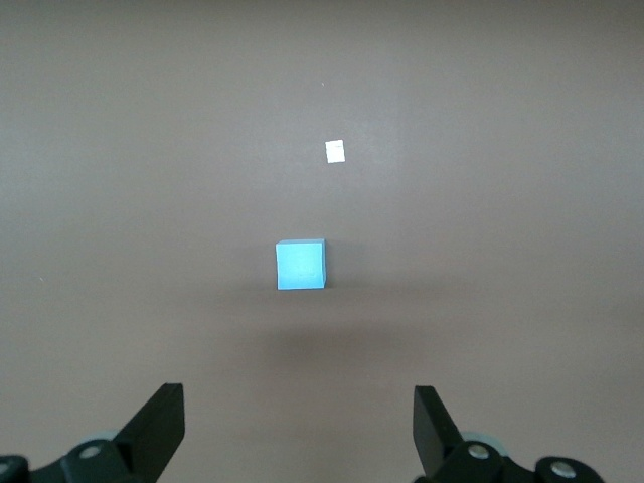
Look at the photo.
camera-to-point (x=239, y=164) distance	21.7 inches
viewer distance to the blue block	19.8 inches
